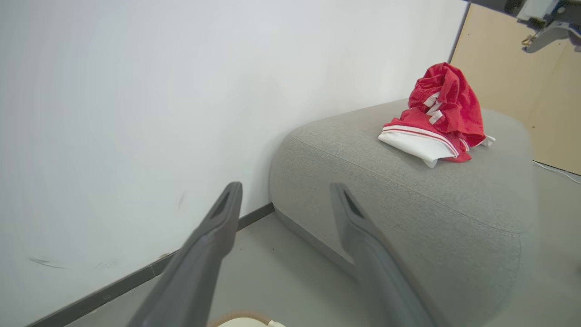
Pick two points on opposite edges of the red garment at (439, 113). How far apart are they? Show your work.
Physical size ≈ 16.8 cm
Edges: (411, 92), (479, 143)
Size in the image = √((479 - 411)² + (143 - 92)²) = 85 px
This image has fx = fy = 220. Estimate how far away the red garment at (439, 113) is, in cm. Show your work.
Distance from the camera = focal length · physical size / size in the image = 220 · 16.8 / 85 = 43.5 cm
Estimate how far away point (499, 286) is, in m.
0.320
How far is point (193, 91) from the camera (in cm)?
43.7
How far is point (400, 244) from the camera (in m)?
0.398
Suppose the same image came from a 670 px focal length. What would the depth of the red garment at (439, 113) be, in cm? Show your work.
Distance from the camera = focal length · physical size / size in the image = 670 · 16.8 / 85 = 132.4 cm
